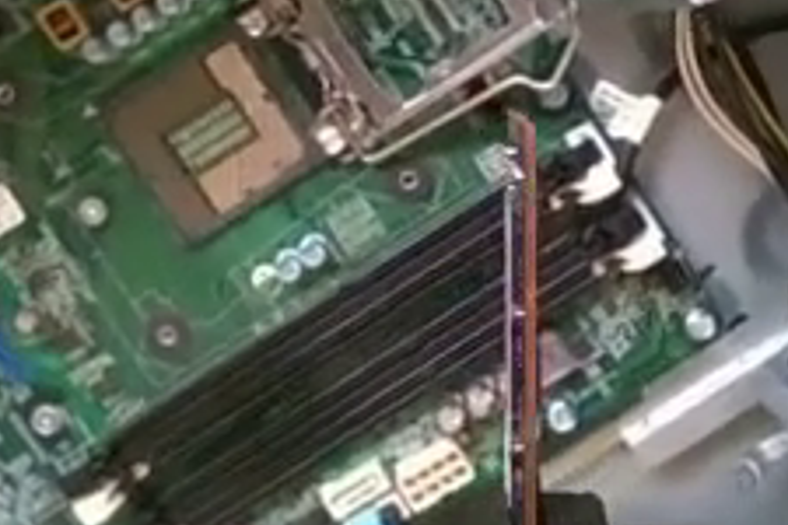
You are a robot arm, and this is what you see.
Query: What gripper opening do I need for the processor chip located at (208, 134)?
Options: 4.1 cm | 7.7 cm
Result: 4.1 cm
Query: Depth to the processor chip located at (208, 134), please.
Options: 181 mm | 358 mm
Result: 358 mm
